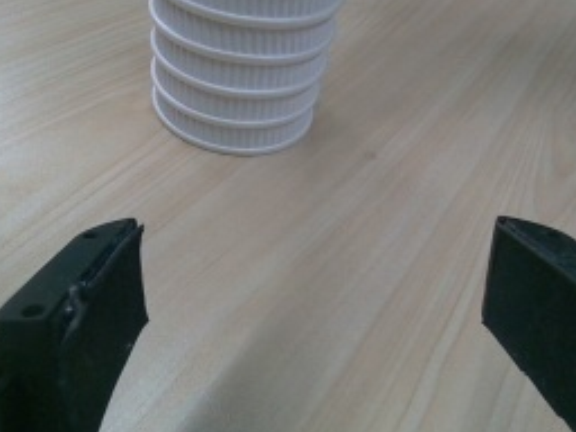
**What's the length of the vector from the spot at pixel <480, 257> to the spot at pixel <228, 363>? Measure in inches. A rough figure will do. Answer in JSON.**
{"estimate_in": 4}

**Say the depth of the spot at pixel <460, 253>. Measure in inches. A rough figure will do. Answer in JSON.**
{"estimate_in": 8}

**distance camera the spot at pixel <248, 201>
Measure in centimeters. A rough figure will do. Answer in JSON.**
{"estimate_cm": 20}

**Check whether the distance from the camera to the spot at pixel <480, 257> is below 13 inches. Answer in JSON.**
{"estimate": true}

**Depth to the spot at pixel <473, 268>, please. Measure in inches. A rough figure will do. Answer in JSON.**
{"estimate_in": 8}

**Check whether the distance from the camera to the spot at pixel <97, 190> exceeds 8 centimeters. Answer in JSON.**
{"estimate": true}

